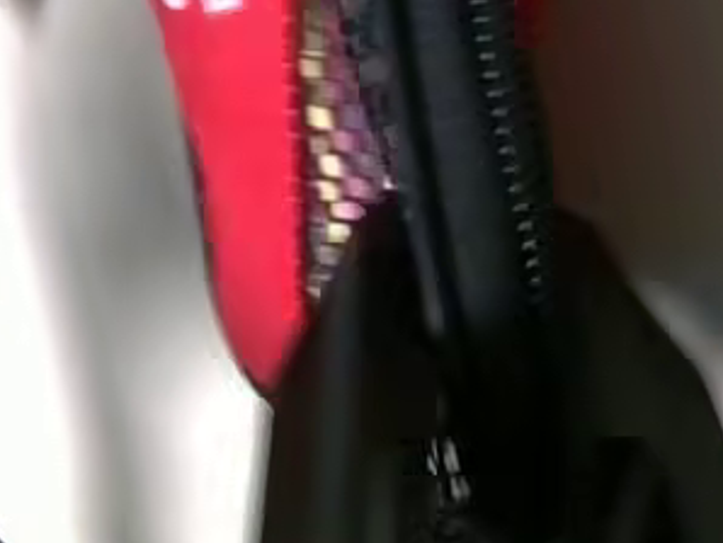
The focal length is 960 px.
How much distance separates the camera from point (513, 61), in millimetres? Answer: 101 millimetres
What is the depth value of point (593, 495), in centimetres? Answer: 8.5 centimetres
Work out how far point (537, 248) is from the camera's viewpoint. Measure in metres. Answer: 0.101 metres
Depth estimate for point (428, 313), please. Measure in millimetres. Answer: 104 millimetres
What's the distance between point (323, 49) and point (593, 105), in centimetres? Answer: 4.2 centimetres
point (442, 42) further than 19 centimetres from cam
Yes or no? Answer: no
